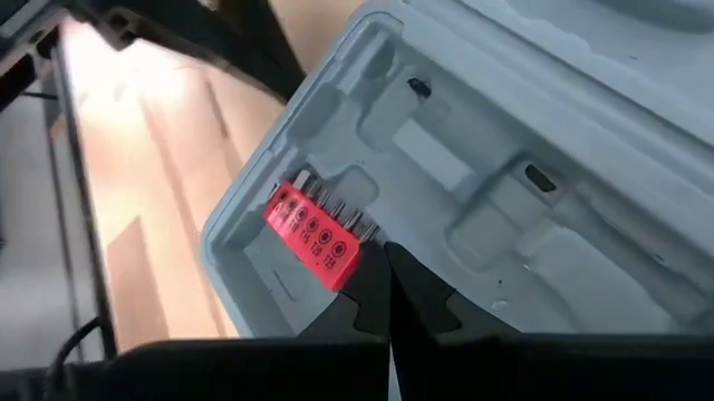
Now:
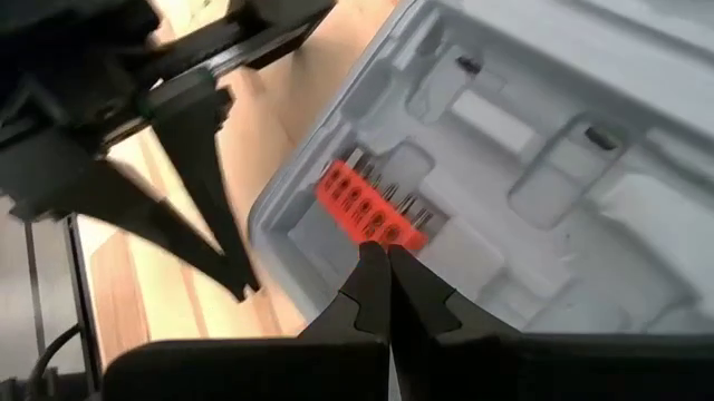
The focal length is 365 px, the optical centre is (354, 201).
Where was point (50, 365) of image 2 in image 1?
[70, 358]
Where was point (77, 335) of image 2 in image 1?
[96, 329]
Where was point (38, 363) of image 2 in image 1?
[58, 356]
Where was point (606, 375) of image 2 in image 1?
on the gripper
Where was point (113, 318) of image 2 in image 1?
[129, 311]
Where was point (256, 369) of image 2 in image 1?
on the gripper
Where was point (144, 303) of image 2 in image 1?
[159, 296]
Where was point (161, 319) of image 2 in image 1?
[176, 313]
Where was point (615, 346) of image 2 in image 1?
on the gripper
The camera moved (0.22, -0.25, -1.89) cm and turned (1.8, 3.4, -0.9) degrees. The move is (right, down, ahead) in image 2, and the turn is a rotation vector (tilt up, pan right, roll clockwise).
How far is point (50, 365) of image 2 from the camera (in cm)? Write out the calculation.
Match in image 1: (70, 358)
Lens distortion: small
Without the rotation = (70, 358) rotated by (-1.8, -3.4, 0.9) degrees = (26, 375)
Parallax in x = 26 − 50 = -24 px
Pixels from centre = 26 − 354 = -328 px
Depth = (focal length × move right − pixels from centre × move ahead) / parallax = (365 × 0.22 − (-328) × (-1.89)) / (-24) = (80.3 − 619.92) / (-24) = -539.62 / (-24) = 22.5 cm
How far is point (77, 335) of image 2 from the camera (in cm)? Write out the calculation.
Match in image 1: (96, 329)
Lens distortion: small
Without the rotation = (96, 329) rotated by (-1.8, -3.4, 0.9) degrees = (56, 344)
Parallax in x = 56 − 77 = -21 px
Pixels from centre = 56 − 354 = -298 px
Depth = (focal length × move right − pixels from centre × move ahead) / parallax = (365 × 0.22 − (-298) × (-1.89)) / (-21) = (80.3 − 563.22) / (-21) = -482.92 / (-21) = 23.0 cm
